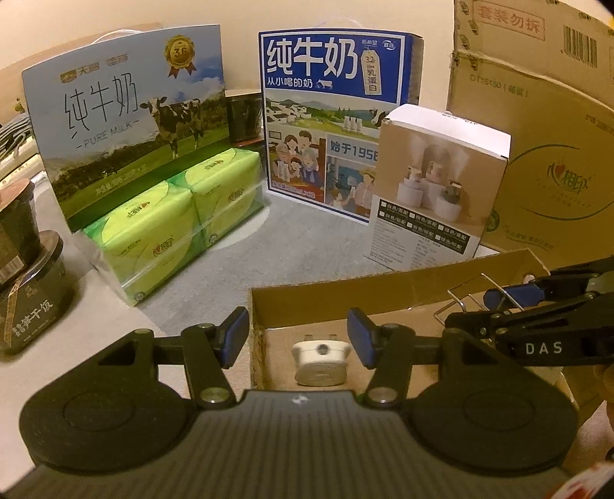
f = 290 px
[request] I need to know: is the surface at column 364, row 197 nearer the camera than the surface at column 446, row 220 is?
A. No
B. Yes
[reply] A. No
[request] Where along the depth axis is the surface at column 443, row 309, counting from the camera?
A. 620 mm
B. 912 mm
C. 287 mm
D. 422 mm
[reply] C. 287 mm
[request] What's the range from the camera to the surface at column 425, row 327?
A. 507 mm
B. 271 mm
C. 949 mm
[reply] B. 271 mm
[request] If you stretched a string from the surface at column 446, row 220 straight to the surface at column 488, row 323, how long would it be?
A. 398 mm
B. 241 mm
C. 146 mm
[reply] C. 146 mm
